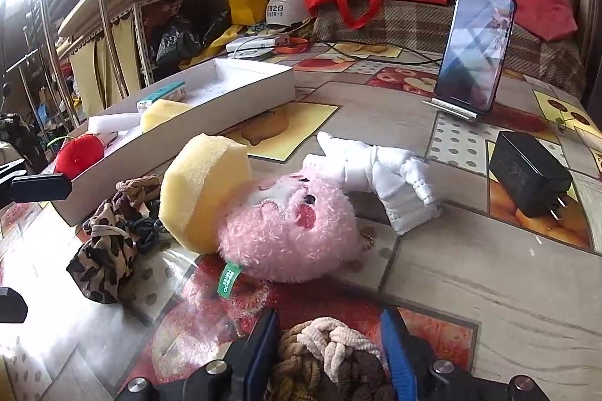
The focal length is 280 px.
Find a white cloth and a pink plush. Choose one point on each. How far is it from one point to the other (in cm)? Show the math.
White cloth: at (390, 172), depth ≈ 14.5 cm
Pink plush: at (293, 230), depth ≈ 12.0 cm
Gap in the image plane ≈ 5.8 cm
Depth gap = 14.5 - 12.0 = 2.5 cm
Total distance = √(gap in the image plane² + depth gap²) = √(5.8² + 2.5²) = 6.3 cm
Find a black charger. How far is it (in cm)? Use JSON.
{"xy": [531, 174], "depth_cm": 15.3}
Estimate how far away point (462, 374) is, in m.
0.071
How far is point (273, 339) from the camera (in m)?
0.103
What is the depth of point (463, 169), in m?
0.205
